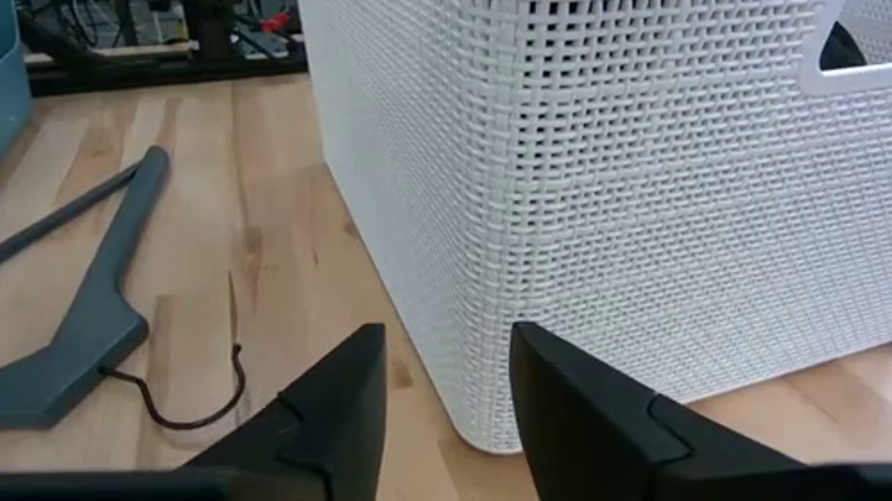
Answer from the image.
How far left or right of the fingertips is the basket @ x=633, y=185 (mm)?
Right: 59 mm.
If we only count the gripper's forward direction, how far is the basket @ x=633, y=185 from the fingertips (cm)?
Approximately 8.1 cm.
